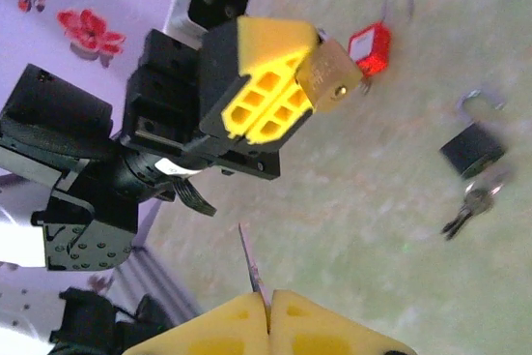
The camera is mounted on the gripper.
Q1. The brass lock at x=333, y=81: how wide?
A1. roughly 0.023 metres

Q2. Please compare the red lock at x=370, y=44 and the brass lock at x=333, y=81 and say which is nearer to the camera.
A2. the brass lock

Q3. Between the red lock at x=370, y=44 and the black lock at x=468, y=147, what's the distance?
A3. roughly 0.156 metres

